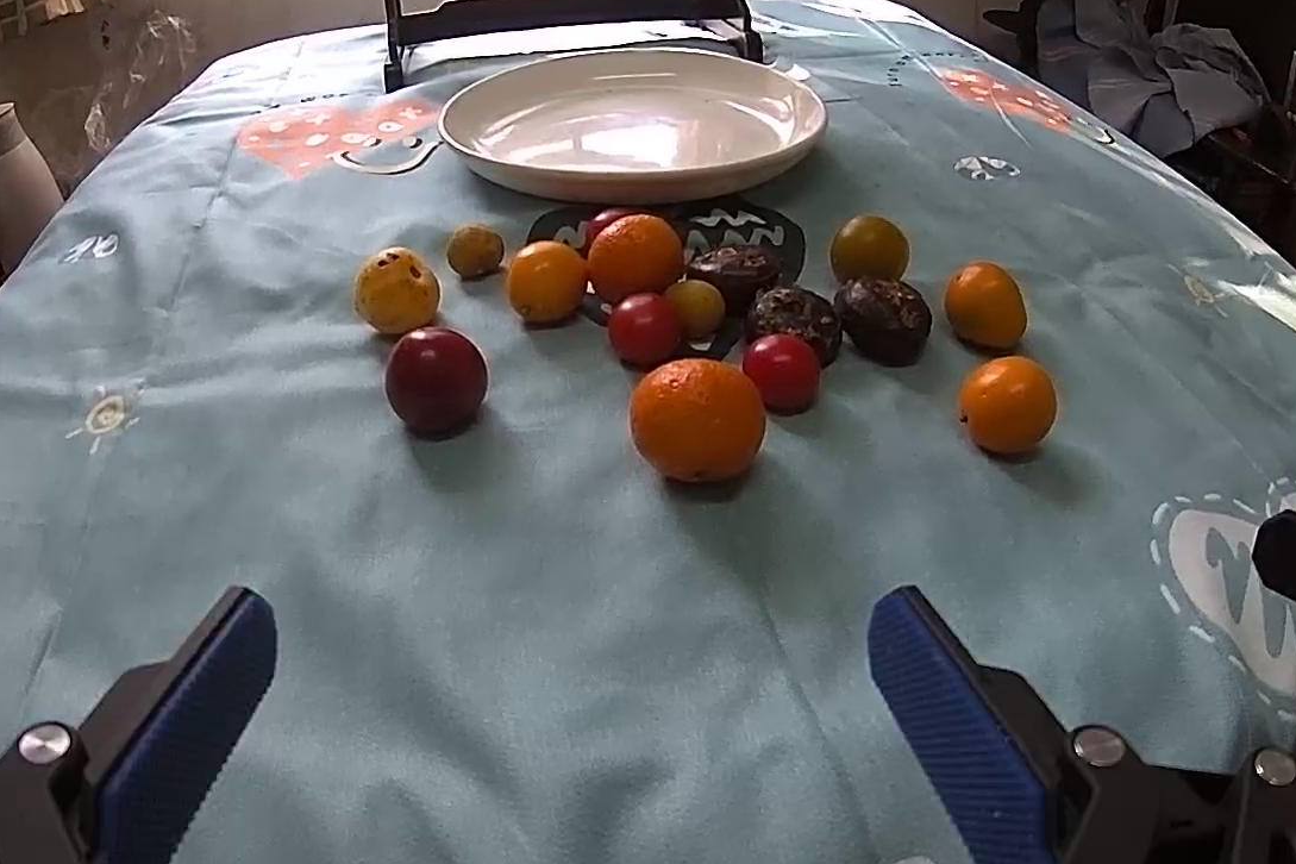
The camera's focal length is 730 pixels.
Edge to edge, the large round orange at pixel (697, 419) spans 45 mm.
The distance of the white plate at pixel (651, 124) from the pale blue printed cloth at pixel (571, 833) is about 451 mm.
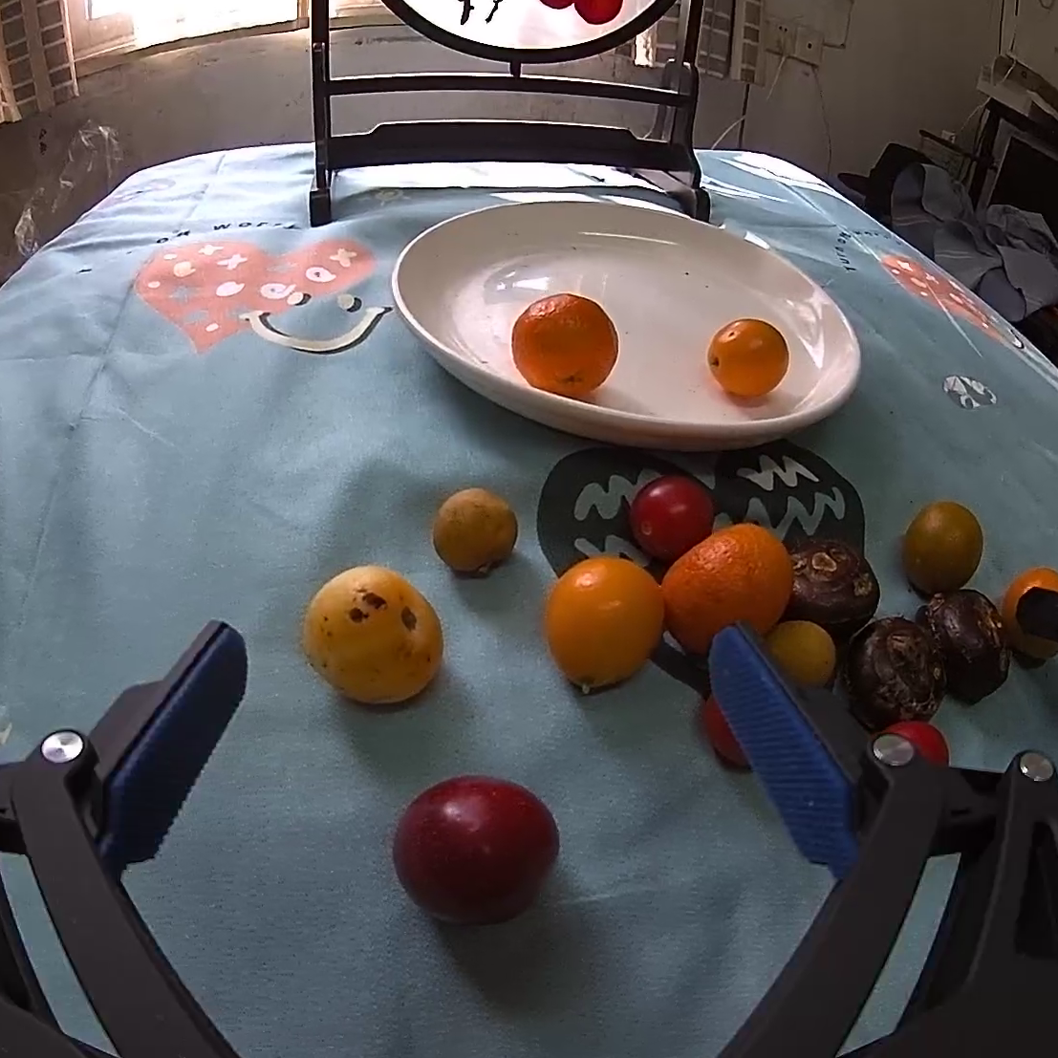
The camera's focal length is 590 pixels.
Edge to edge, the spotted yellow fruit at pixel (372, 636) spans 39 mm.
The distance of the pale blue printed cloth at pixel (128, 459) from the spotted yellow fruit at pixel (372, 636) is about 146 mm.
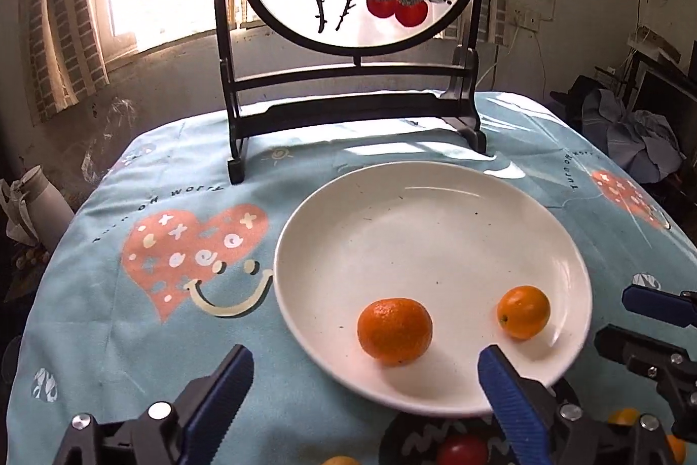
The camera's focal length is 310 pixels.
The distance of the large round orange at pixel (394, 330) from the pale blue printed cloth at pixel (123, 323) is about 218 mm.
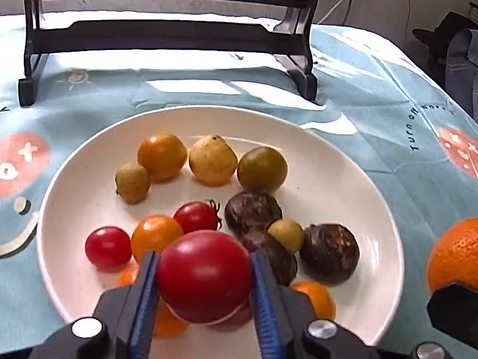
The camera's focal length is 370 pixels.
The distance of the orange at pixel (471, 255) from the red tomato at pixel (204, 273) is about 89 mm.
